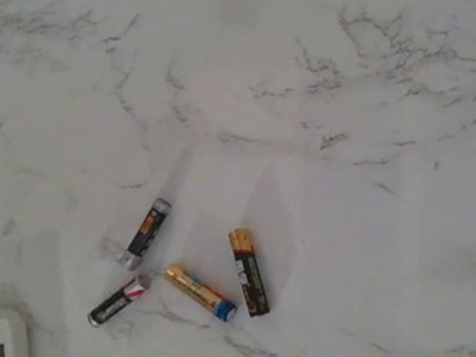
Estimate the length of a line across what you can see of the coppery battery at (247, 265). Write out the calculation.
True span ~ 4.2 cm
Edge pixels: (238, 230), (260, 314)
Apparent span = sqrt((260 - 238)**2 + (314 - 230)**2) = 87 px
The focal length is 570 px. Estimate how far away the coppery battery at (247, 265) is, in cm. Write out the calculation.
Distance = focal length * true span / apparent span = 570 * 4.2 / 87 = 27.5 cm
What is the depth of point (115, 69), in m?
0.343
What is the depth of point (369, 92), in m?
0.264
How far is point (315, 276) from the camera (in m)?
0.269
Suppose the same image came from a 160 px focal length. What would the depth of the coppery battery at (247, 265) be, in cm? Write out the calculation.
Distance = focal length * true span / apparent span = 160 * 4.2 / 87 = 7.7 cm
